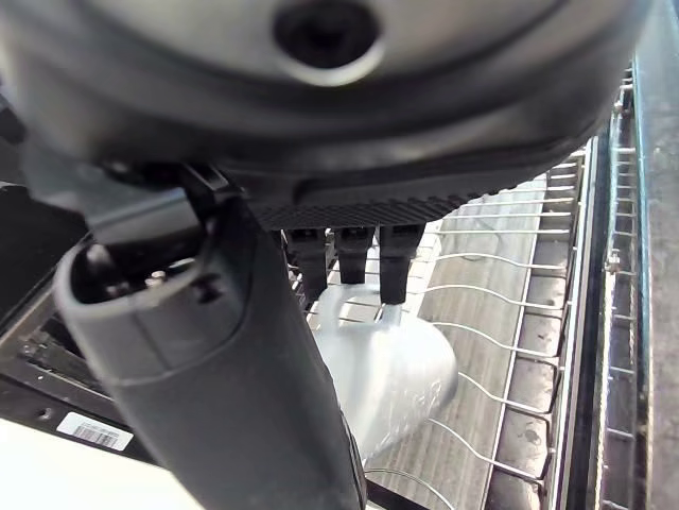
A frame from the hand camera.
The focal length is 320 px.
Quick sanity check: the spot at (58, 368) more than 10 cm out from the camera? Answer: yes
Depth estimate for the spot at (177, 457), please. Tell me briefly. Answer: Maybe 6.0 cm.
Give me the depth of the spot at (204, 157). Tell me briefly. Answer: The camera is 4.9 cm from the spot at (204, 157).
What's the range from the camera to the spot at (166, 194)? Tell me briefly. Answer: Its depth is about 4.8 cm.
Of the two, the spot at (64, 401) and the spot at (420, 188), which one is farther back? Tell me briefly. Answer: The spot at (64, 401) lies farther out.
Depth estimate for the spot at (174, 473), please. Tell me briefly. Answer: Looks like 6.2 cm.
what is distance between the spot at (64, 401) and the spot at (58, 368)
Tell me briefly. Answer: About 2.7 cm, straight-line.
